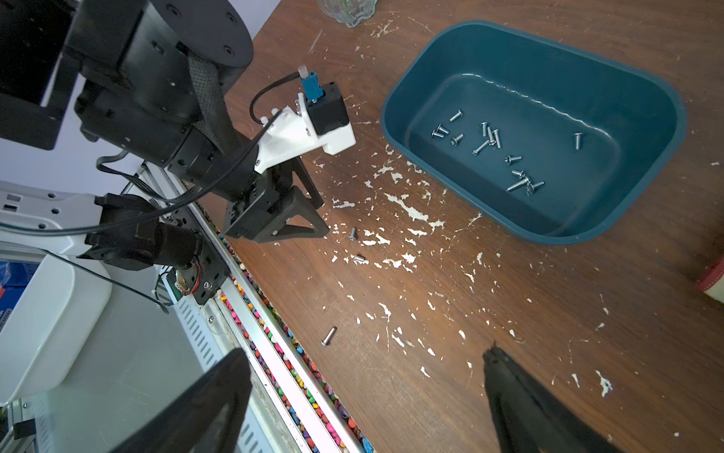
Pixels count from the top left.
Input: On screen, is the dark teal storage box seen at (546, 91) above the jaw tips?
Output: Yes
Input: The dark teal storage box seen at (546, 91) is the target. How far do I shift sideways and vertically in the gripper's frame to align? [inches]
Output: Right: 8.0 in / up: 3.2 in
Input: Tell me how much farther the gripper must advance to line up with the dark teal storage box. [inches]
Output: ~10.0 in
